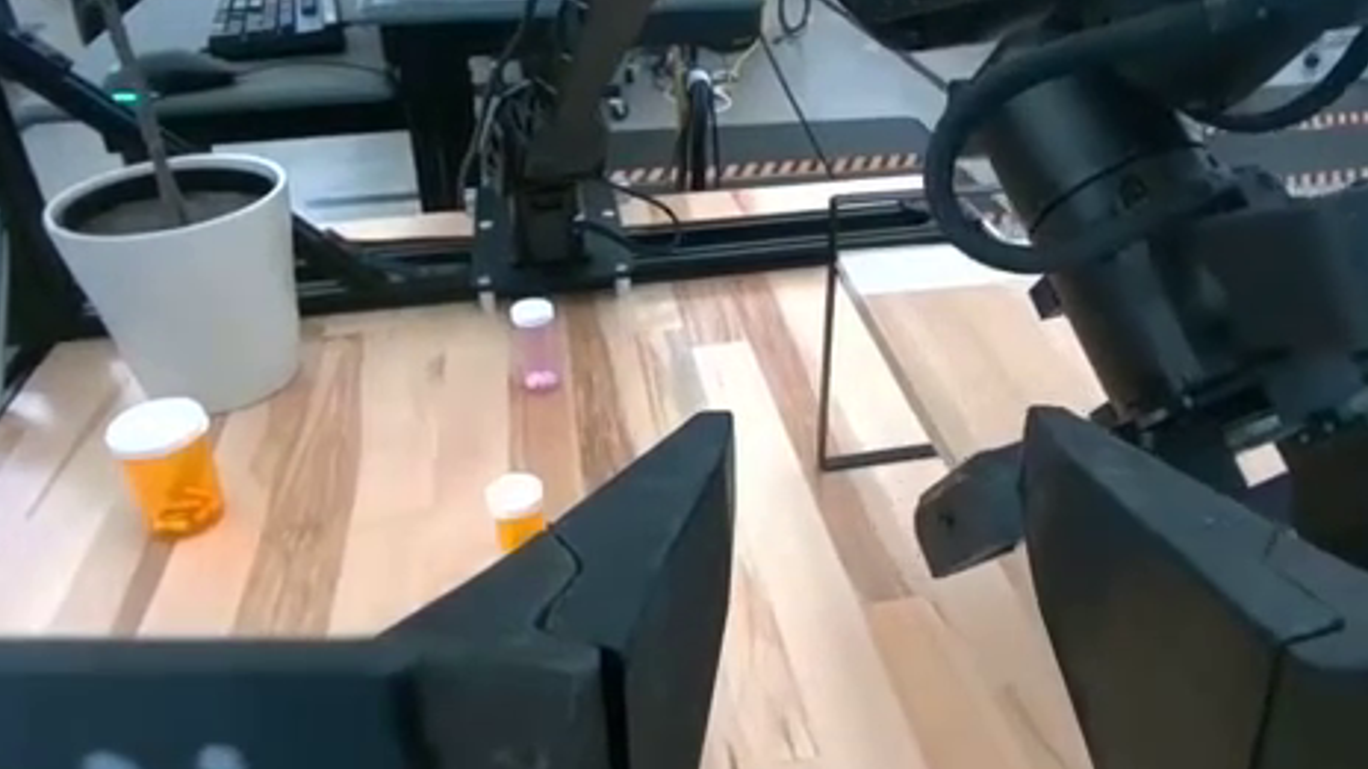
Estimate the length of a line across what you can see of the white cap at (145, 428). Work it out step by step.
Real size ≈ 5.1 cm
Endpoints: (107, 428), (207, 428)
Size in pixels = 207 - 107 = 100 px
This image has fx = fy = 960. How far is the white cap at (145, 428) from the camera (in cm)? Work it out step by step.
Distance = focal length × real size / size in pixels = 960 × 5.1 / 100 = 49.0 cm
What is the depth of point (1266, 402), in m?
0.24
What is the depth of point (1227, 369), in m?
0.23
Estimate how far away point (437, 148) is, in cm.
110.6
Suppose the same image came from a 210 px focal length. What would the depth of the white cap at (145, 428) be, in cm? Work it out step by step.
Distance = focal length × real size / size in pixels = 210 × 5.1 / 100 = 10.7 cm
